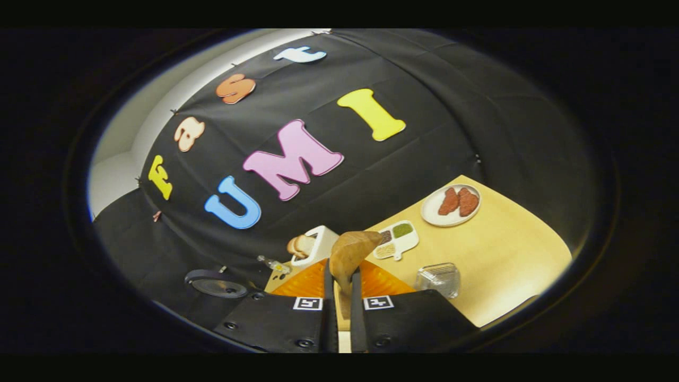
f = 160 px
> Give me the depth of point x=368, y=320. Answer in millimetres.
53 mm
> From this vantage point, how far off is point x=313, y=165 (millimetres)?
612 mm
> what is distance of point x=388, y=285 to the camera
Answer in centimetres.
9.1 cm
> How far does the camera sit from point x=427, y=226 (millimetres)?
439 mm
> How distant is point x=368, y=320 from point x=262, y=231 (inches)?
34.3 in
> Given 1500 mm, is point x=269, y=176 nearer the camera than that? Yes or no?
Yes
